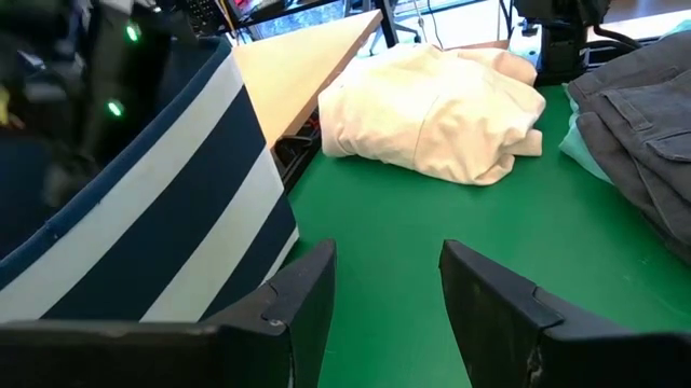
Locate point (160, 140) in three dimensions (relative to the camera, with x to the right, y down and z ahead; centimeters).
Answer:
(-10.9, -3.3, 20.2)

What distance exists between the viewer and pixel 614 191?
14.00 inches

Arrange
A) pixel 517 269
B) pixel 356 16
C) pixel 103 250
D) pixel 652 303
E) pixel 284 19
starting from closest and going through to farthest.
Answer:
pixel 103 250, pixel 652 303, pixel 517 269, pixel 356 16, pixel 284 19

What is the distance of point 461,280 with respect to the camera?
0.292 ft

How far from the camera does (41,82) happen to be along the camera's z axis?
204 mm

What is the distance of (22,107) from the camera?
0.667 ft

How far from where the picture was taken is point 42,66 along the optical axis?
0.667 ft

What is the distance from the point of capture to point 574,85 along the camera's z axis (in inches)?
16.06

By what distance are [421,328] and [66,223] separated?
28.6cm

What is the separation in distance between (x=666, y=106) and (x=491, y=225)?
192 mm

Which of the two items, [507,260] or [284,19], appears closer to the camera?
[507,260]

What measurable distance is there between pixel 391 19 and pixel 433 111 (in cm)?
202.1

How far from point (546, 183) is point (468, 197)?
8.6 centimetres

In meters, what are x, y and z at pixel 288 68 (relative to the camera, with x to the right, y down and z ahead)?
(-0.156, -0.336, 0.908)

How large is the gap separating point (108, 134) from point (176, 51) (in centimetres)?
7.5

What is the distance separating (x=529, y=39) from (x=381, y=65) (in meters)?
0.272

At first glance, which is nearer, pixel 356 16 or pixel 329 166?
pixel 329 166

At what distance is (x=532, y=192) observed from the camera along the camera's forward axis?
1.283ft

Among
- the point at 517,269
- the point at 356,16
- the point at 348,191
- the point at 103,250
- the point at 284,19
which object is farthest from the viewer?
the point at 284,19

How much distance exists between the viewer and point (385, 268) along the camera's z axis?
392 mm

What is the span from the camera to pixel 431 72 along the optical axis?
18.59 inches

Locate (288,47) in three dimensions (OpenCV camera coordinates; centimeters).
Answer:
(-17.7, -44.1, 102.8)
